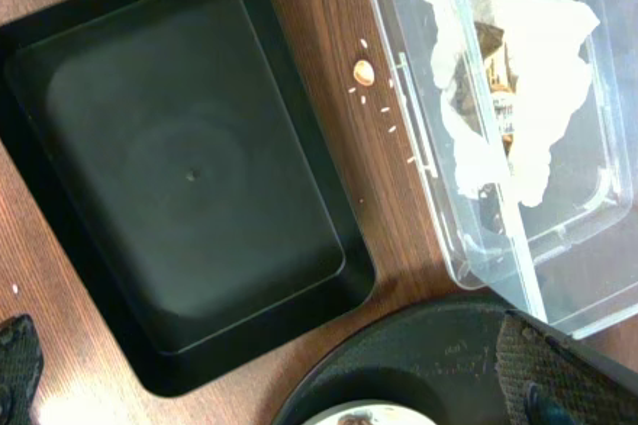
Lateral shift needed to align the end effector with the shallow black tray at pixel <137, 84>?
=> Left: 0.095 meters
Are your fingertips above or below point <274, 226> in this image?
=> Below
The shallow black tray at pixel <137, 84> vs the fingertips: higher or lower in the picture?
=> Higher
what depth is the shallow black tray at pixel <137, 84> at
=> 0.328 meters
